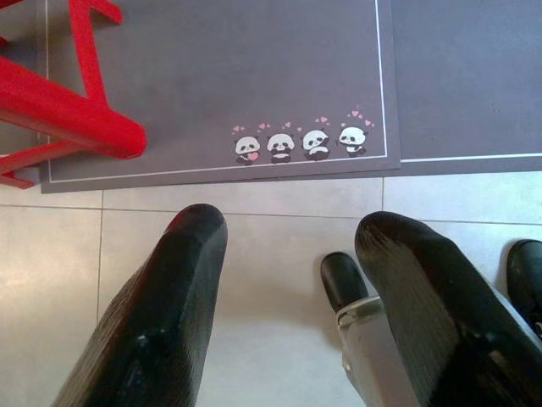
i need the depth for the point at (21, 313)
(Unit: inches) Format: JSON
Answer:
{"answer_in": 31.2}
Tell me how far into the scene the point at (100, 251) sits, measured from the camera. (Unit: inches) Format: JSON
Answer:
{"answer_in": 29.6}
Depth of the point at (283, 329) from the viewer, in inches? Format: JSON
Answer:
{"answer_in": 25.9}
How far away from the viewer does the point at (213, 64) sit, in inches? Format: JSON
Answer:
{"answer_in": 27.1}
From the camera, how far is the point at (270, 79), in inches? Format: JSON
Answer:
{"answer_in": 26.2}
